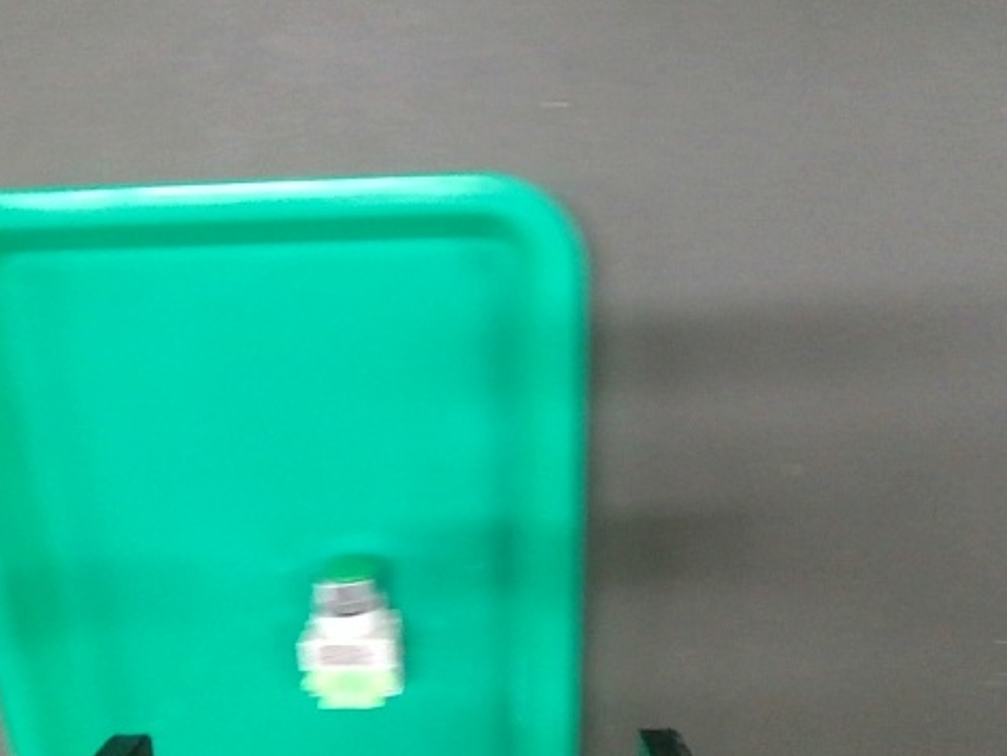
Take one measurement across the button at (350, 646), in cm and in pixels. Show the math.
Real size ≈ 6.7 cm
Edges: (350, 556), (350, 708)
Apparent size = 708 - 556 = 152 px
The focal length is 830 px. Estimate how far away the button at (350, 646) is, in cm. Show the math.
Distance from the camera = focal length · real size / apparent size = 830 · 6.7 / 152 = 36.6 cm
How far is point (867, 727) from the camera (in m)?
0.386
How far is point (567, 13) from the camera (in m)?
0.296
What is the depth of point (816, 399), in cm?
33.7
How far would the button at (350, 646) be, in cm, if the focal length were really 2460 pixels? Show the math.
Distance from the camera = focal length · real size / apparent size = 2460 · 6.7 / 152 = 108.4 cm
